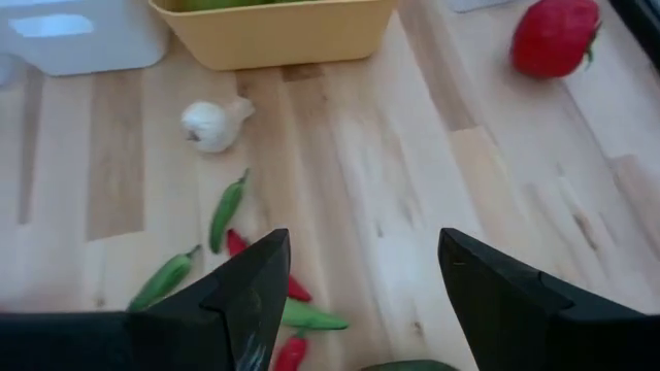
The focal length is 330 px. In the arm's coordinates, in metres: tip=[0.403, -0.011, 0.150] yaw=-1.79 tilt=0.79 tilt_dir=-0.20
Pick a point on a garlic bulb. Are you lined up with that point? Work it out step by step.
Garlic bulb: at (211, 122)
Spot straight below the gripper: (353, 298)
Gap right in the image ~ -0.110 m
Gap up in the image ~ 0.124 m
Image right, in the arm's axes = (cos(yaw), sin(yaw)) = (cos(-1.79), sin(-1.79)) = (-0.217, -0.976)
Image up, in the arm's axes = (-sin(yaw), cos(yaw)) = (0.976, -0.217)
Move = gap right * image right + gap up * image up = -0.110 * (-0.217, -0.976) + 0.124 * (0.976, -0.217) = (0.145, 0.080) m
New position = tip + move = (0.403, -0.011) + (0.145, 0.080) = (0.548, 0.069) m
Length of the move = sqrt(0.145**2 + 0.080**2) = 0.166 m
Lined up (within 0.02 m)? 0.166 >= 0.02, so no
